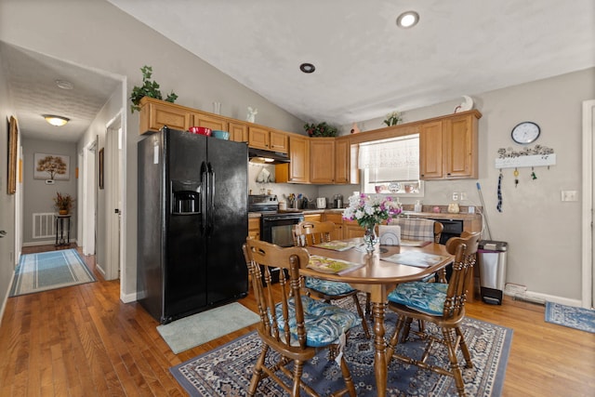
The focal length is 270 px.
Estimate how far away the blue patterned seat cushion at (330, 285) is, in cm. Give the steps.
Endpoints: (305, 284), (355, 292)
Actual size ≈ 38.9 cm
Size in the image = √((355 − 305)² + (292 − 284)²) = 51 px
Distance = focal length × actual size ÷ size in the image = 270 × 38.9 ÷ 51 = 205.9 cm
